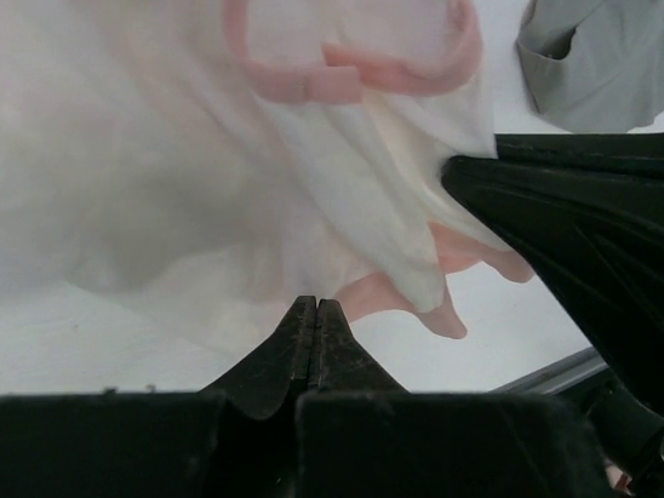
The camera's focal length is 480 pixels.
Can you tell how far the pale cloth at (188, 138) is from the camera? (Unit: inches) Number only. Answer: 5.9
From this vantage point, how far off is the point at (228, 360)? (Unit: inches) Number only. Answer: 7.9
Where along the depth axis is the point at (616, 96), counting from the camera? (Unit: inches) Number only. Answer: 9.9
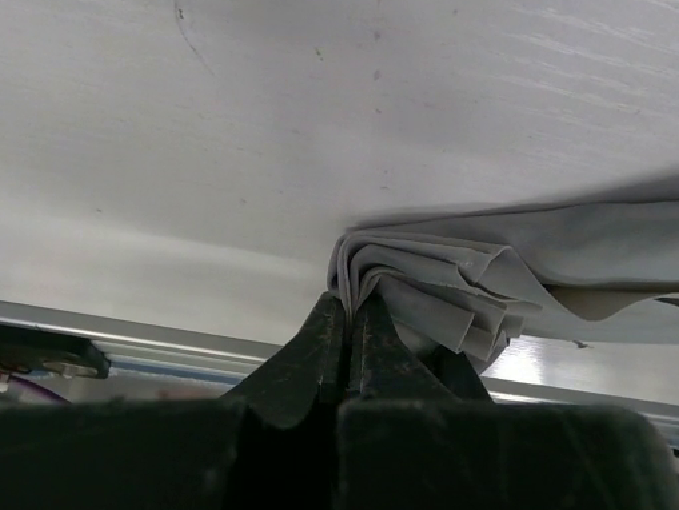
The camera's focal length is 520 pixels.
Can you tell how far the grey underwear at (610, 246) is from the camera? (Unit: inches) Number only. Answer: 4.5
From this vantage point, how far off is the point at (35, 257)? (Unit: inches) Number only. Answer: 7.4
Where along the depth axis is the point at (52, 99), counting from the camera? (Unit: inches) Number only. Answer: 4.2
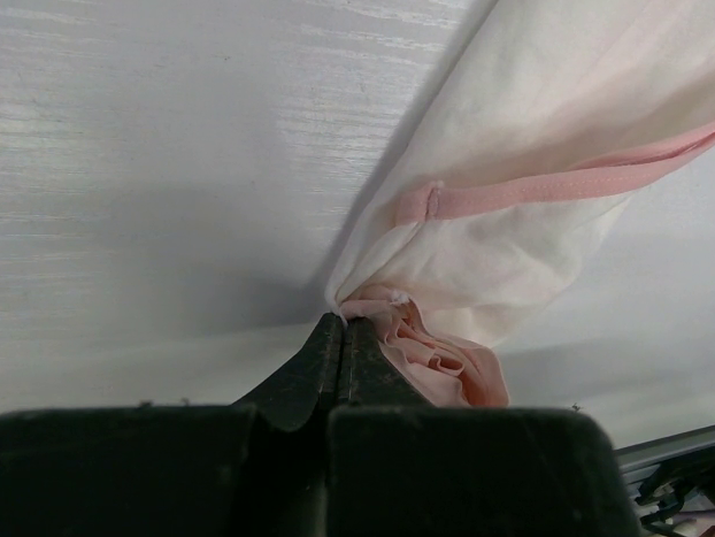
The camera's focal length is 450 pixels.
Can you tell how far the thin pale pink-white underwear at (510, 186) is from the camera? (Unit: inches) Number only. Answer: 4.9
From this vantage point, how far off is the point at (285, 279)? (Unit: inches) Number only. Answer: 5.5
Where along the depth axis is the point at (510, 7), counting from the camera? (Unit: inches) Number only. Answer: 4.1
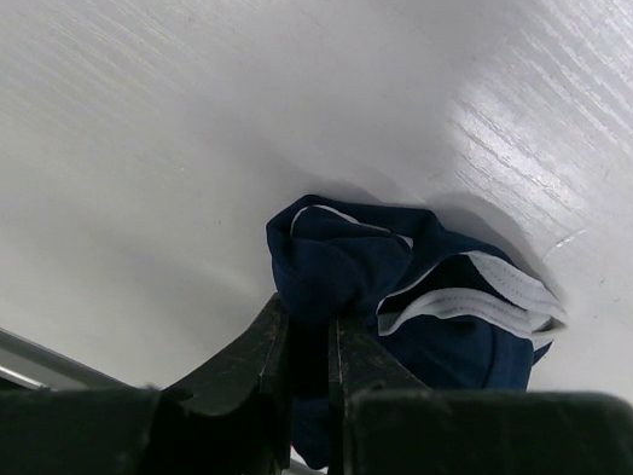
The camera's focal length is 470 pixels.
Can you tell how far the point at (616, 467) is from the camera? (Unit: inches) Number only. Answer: 1.2
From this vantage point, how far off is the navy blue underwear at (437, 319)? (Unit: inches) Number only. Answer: 5.8
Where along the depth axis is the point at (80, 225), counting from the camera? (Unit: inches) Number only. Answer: 6.4
